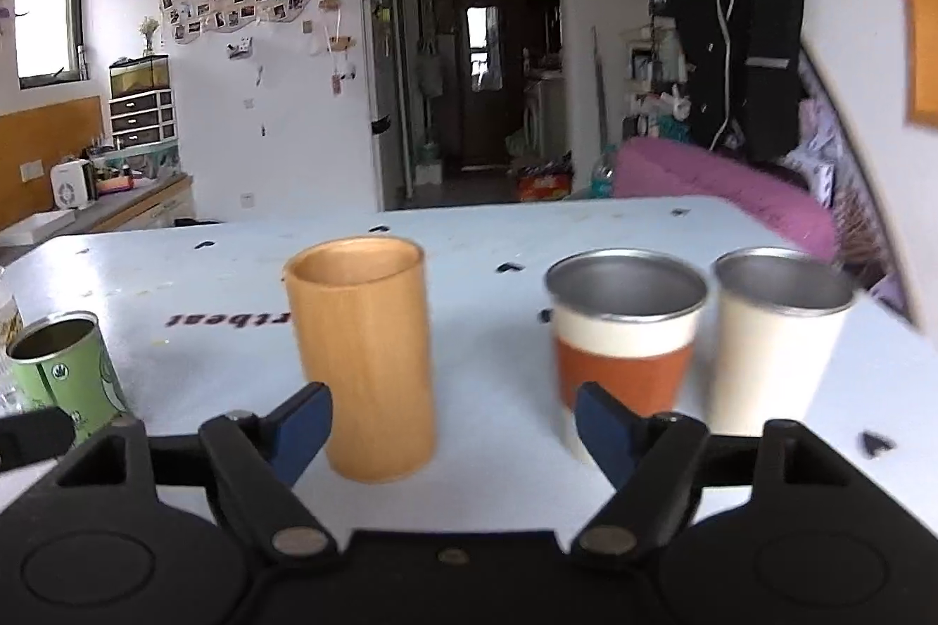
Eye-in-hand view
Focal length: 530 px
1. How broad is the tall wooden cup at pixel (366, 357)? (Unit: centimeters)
6
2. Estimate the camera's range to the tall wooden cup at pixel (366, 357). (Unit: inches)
9
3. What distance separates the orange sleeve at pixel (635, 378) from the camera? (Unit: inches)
9
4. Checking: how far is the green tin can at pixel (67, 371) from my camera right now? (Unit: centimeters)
24
